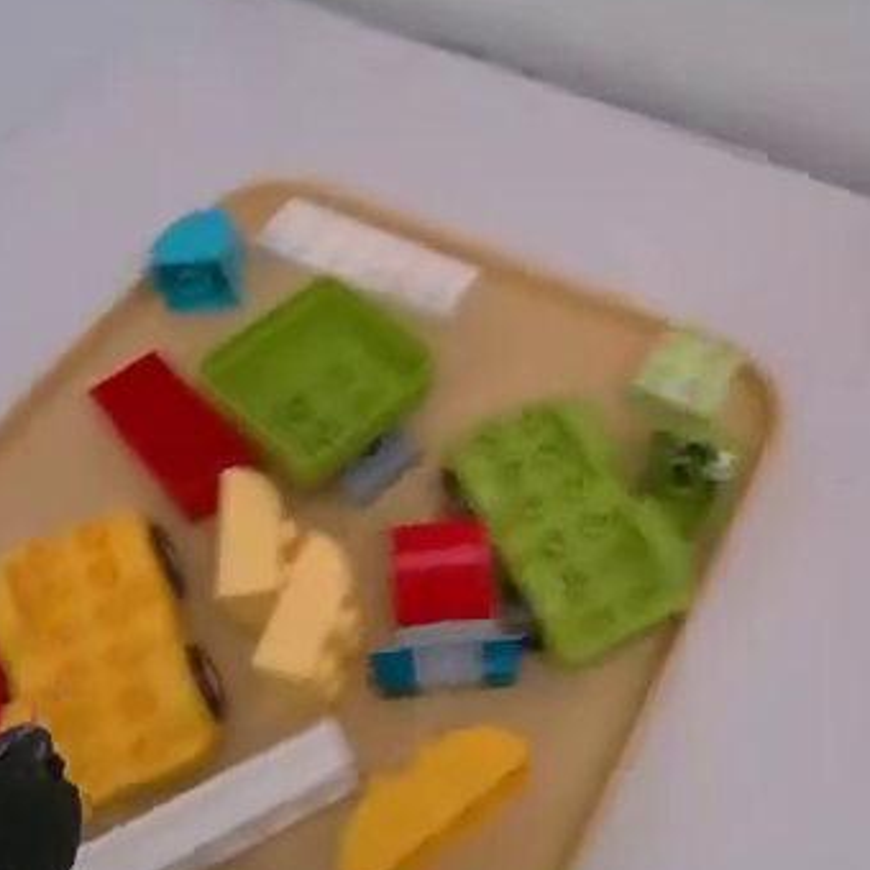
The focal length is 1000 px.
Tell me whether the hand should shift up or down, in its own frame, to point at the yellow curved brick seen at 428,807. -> The gripper should go down.
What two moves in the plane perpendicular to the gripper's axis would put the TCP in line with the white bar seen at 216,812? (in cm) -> You'd move 9.1 cm left and 14.3 cm down.
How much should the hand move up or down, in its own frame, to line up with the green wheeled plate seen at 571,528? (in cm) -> Shift 10.9 cm down.
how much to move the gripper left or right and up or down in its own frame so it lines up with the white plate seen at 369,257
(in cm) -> You'd move 7.6 cm left and 5.3 cm down.
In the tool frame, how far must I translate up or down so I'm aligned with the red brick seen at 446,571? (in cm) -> The gripper should go 11.6 cm down.
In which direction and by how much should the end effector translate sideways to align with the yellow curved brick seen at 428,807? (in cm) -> 3.3 cm left.
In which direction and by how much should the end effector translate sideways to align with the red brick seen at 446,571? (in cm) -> 3.3 cm left.
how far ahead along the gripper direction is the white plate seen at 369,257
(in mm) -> 351 mm or so.
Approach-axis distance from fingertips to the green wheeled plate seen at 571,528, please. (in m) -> Approx. 0.220 m.
